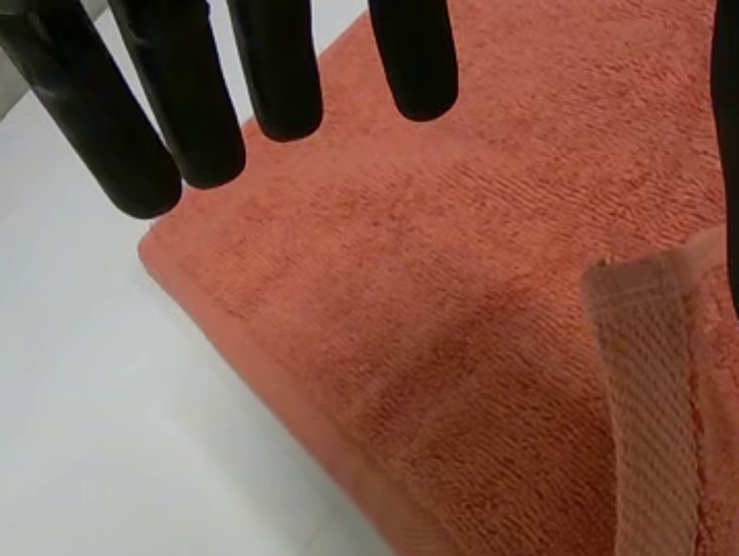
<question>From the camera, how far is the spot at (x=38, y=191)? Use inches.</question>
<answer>20.2 inches</answer>
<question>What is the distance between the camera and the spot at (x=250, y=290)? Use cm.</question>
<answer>31.6 centimeters</answer>
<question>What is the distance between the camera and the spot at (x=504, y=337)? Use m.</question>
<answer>0.232 meters</answer>
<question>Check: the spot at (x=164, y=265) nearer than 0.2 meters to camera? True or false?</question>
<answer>false</answer>
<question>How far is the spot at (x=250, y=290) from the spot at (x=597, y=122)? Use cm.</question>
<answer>14.2 centimeters</answer>
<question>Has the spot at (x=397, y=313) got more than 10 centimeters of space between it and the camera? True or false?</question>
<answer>true</answer>
